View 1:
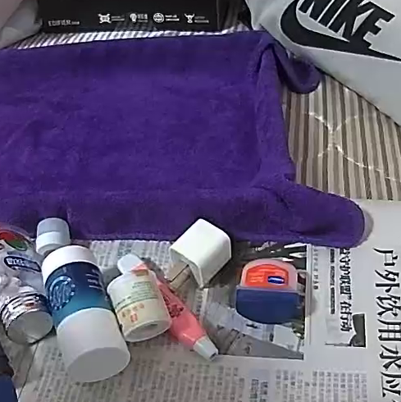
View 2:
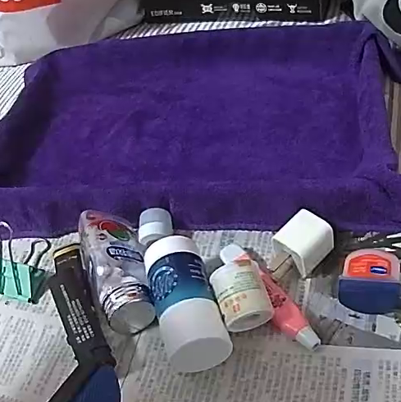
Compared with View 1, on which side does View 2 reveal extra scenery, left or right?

Left.

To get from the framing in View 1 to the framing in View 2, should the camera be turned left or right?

Left.

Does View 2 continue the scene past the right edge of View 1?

No.

